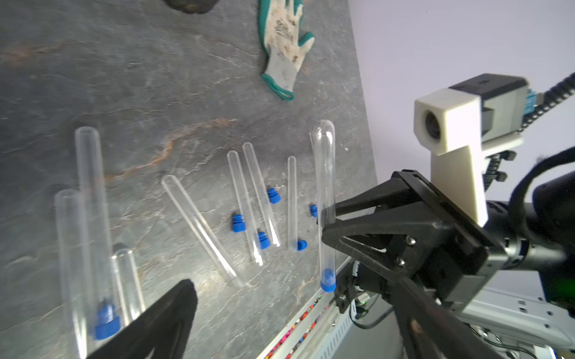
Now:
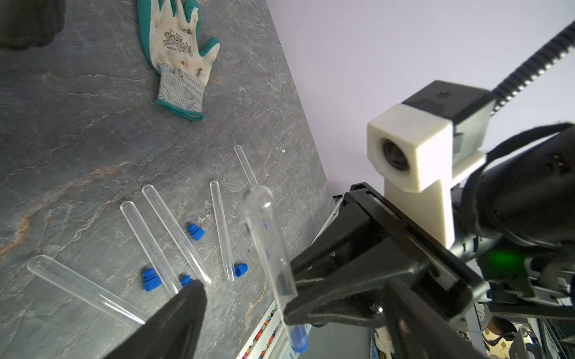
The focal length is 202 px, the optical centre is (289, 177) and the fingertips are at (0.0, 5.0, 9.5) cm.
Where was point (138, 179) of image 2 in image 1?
[241, 136]
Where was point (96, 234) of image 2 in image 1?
[209, 170]
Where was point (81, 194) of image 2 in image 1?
[205, 134]
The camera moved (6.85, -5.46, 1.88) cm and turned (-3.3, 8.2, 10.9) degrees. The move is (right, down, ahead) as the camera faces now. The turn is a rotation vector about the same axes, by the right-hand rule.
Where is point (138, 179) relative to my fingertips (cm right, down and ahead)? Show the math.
In image 1: (241, 136)
Lens distortion: small
Corrected for the turn = (241, 136) rotated by (3.3, -8.2, -10.9) degrees = (200, 135)
Shift in x = 200 - 138 = 62 px
Pixels from centre = 200 - 289 = -89 px
Depth = (focal length · move right - pixels from centre · move ahead) / shift = (202 · 6.85 - (-89) · 1.88) / 62 = (1383.7 - (-167.32)) / 62 = 1551.02 / 62 = 25.0 cm
Right of the camera = (x - centre x) · depth / focal length = (138 - 289) · 25.0 / 202 = -18.7 cm
Down from the camera = (y - centre y) · depth / focal length = (179 - 177) · 25.0 / 202 = 0.2 cm
Offset = (right, down, depth) - fingertips = (-18.7, 0.2, 25.0) - (0.0, 5.0, 9.5) = (-18.7, -4.8, 15.5) cm
Between the fingers? no
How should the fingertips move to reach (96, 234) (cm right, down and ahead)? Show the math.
In image 1: (209, 170)
Lens distortion: small
Corrected for the turn = (209, 170) rotated by (3.3, -8.2, -10.9) degrees = (172, 177)
Shift in x = 172 - 96 = 76 px
Pixels from centre = 172 - 289 = -117 px
Depth = (focal length · move right - pixels from centre · move ahead) / shift = (202 · 6.85 - (-117) · 1.88) / 76 = (1383.7 - (-219.96)) / 76 = 1603.66 / 76 = 21.1 cm
Right of the camera ≈ -20.3 cm
Down from the camera ≈ 5.6 cm
Offset = (right, down, depth) - fingertips = (-20.3, 5.6, 21.1) - (0.0, 5.0, 9.5) = (-20.3, 0.6, 11.6) cm
Between the fingers? no
